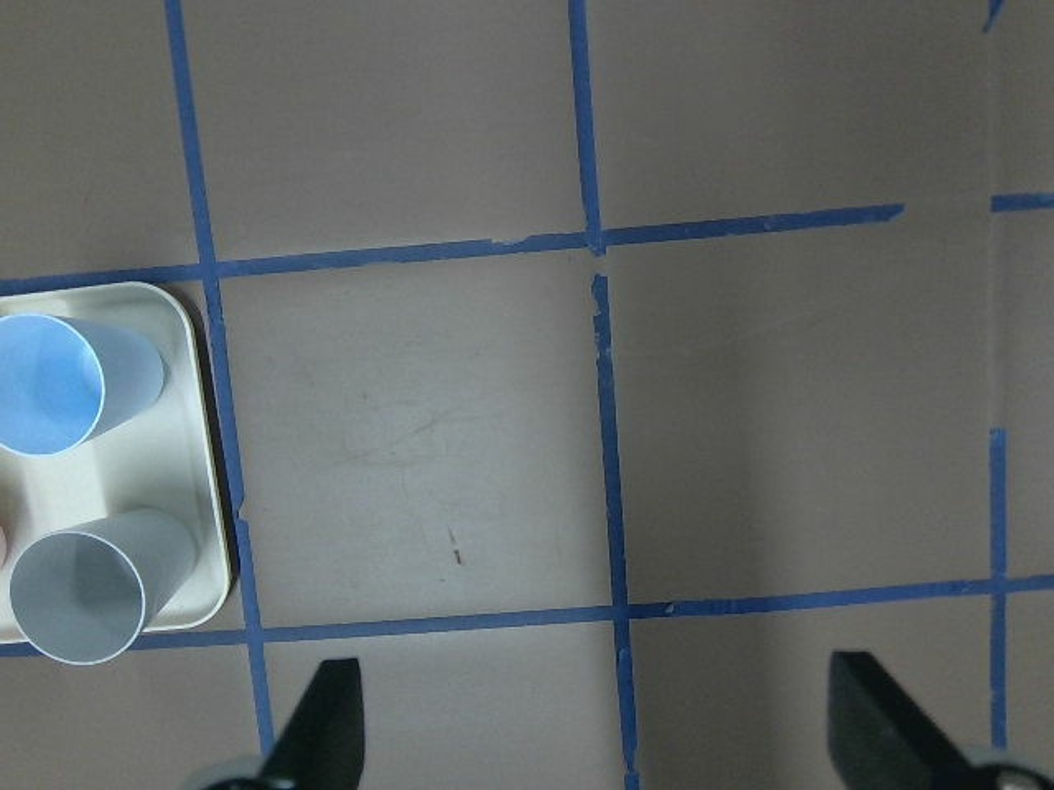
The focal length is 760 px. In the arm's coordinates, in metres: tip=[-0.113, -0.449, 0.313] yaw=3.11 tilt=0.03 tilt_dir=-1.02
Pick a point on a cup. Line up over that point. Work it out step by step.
Cup: at (78, 377)
Going straight down, the gripper lands at: (565, 445)
Offset right in the image: about -0.305 m
Offset up in the image: about 0.049 m
Image right, in the arm's axes = (cos(yaw), sin(yaw)) = (cos(3.11), sin(3.11)) = (-1.000, 0.032)
Image up, in the arm's axes = (-sin(yaw), cos(yaw)) = (-0.032, -1.000)
Move = offset right * image right + offset up * image up = -0.305 * (-1.000, 0.032) + 0.049 * (-0.032, -1.000) = (0.303, -0.059) m
Goal = tip + move = (-0.113, -0.449) + (0.303, -0.059) = (0.190, -0.508) m
Distance to move = sqrt(0.303^2 + (-0.059)^2) = 0.309 m
Lined up before moving (within 0.02 m)? 0.309 >= 0.02, so no
